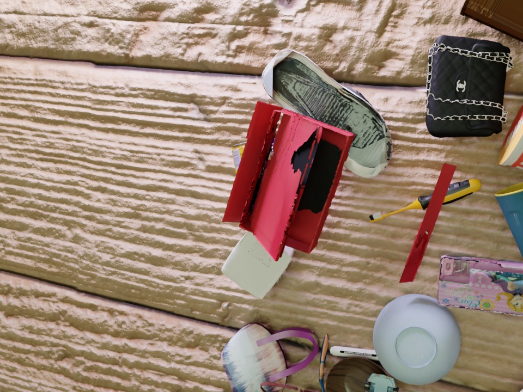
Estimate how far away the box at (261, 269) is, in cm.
91.7
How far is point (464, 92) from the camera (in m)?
0.708
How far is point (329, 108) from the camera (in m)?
0.816
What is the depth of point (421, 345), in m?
0.781
